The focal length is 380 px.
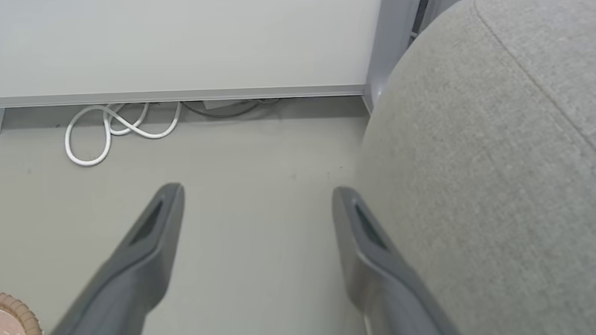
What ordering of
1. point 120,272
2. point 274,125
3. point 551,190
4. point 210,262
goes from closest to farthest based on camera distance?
1. point 120,272
2. point 551,190
3. point 210,262
4. point 274,125

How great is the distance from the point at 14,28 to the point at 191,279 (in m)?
0.432

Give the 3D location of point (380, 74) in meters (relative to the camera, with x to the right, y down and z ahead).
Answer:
(0.125, -0.143, 0.600)

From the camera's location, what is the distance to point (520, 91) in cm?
17.6

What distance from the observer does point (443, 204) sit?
19.1cm

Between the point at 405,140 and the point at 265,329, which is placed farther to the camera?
the point at 265,329

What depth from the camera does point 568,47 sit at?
7.03 inches

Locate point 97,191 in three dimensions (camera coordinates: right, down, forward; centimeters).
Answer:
(-30.2, 3.7, 54.1)

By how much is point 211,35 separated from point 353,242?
0.517 m

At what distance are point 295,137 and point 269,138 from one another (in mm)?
43

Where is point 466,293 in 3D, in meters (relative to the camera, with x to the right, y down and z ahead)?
(0.070, 0.053, 0.164)

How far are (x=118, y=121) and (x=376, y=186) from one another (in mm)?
533

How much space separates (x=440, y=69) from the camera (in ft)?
0.745

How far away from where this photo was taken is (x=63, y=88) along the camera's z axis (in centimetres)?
56.8

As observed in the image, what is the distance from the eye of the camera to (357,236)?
8.4cm

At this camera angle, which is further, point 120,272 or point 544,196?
point 544,196

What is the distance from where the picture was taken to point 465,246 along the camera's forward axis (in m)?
0.170

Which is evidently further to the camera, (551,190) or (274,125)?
(274,125)

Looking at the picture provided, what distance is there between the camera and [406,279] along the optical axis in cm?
7.4

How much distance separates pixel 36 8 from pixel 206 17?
23.1cm

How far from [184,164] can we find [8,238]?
0.263 metres

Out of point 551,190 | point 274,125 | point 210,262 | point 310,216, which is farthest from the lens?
point 274,125

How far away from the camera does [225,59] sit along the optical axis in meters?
0.566
